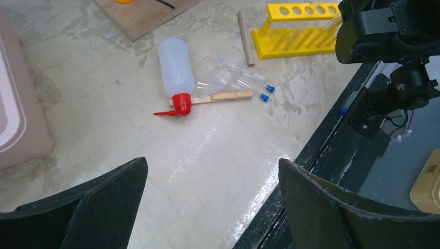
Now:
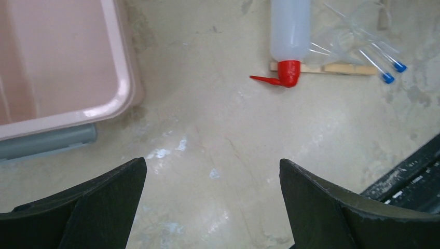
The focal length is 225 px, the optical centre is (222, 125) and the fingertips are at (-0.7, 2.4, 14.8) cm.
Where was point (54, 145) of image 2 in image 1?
out of view
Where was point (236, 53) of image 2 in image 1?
[139, 98]
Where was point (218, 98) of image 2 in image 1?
[128, 136]
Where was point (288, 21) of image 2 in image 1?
[172, 66]
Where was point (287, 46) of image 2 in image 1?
[175, 83]
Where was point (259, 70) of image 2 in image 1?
[161, 107]
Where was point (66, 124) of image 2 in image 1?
out of view
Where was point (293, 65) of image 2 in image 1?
[183, 96]
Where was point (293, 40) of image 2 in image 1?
[180, 79]
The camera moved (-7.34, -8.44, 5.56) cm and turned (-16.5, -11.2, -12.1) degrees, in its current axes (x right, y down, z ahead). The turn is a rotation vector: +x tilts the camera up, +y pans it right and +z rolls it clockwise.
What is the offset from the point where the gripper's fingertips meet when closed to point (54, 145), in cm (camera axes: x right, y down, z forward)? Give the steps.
Same point in image 1: out of view, so can't triangulate
Depth by eye ≈ 22.8 cm
Right of the camera ≈ -17.4 cm
Down from the camera ≈ 2.1 cm
Offset = (right, down, depth) - fingertips = (-17.4, 2.1, 22.8) - (-0.7, 2.4, 14.8) = (-16.7, -0.3, 8.0) cm
Between the fingers? no
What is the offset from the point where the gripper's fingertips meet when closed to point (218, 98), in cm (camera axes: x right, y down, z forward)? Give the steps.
Same point in image 1: (128, 136)
Lens distortion: small
Corrected for the turn = (128, 136) rotated by (16.5, 11.2, 12.1) degrees = (180, 56)
Disparity in y = 56 - 98 = -42 px
Pixels from centre = 56 - 125 = -69 px
Depth = (focal length * move down - pixels from centre * move ahead) / disparity = (225 * (-8.44) - (-69) * 5.56) / (-42) = (-1899 - (-383.64)) / (-42) = -1515.36 / (-42) = 36.1 cm
Right of the camera = (x - centre x) * depth / focal length = (218 - 222) * 36.1 / 225 = -0.6 cm
Down from the camera = (y - centre y) * depth / focal length = (98 - 125) * 36.1 / 225 = -4.3 cm
Offset = (right, down, depth) - fingertips = (-0.6, -4.3, 36.1) - (-0.7, 2.4, 14.8) = (0.1, -6.7, 21.3) cm
Between the fingers? no
